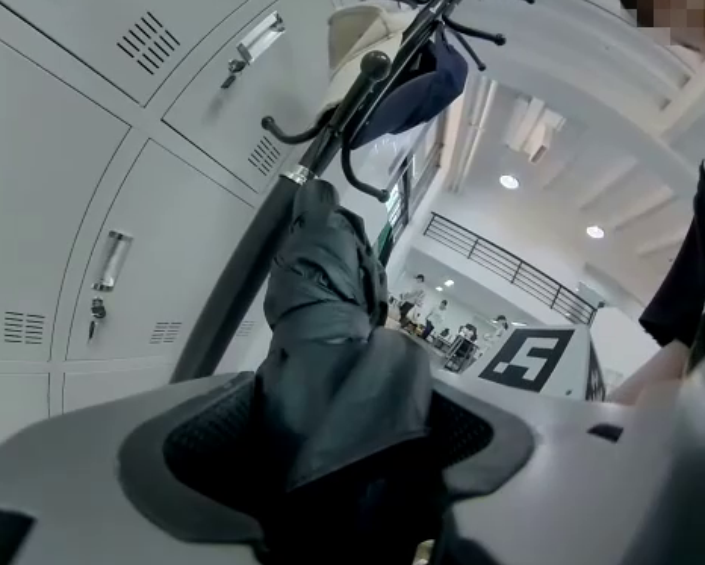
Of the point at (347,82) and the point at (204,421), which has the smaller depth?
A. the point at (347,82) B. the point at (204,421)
B.
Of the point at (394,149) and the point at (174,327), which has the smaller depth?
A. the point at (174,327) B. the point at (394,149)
A.
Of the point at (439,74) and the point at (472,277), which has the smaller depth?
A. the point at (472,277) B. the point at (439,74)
B.
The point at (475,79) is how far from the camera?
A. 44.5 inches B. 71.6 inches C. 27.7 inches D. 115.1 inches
D.
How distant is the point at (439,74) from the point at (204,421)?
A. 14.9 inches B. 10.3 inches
A.
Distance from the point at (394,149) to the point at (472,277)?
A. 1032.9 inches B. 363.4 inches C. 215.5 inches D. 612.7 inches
C.
